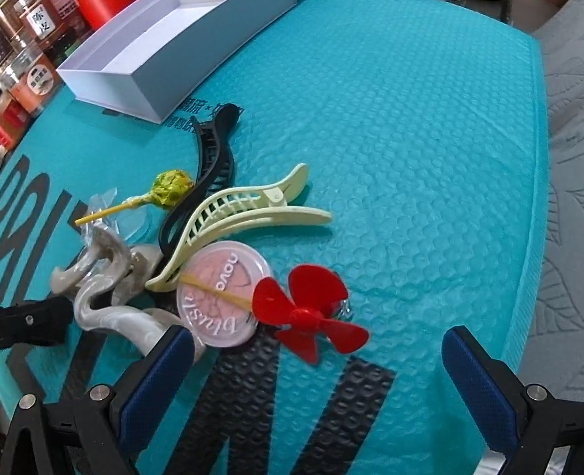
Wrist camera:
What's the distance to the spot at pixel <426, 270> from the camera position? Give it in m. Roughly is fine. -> 0.14 meters.
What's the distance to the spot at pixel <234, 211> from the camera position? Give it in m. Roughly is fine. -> 0.16 meters.
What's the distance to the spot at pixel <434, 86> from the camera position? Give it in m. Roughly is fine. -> 0.19 meters.
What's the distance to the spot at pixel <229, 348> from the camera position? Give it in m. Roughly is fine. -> 0.15 meters.
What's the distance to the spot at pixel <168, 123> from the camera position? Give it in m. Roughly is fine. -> 0.23 meters.
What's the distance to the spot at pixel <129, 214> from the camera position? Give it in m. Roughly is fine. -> 0.19 meters.
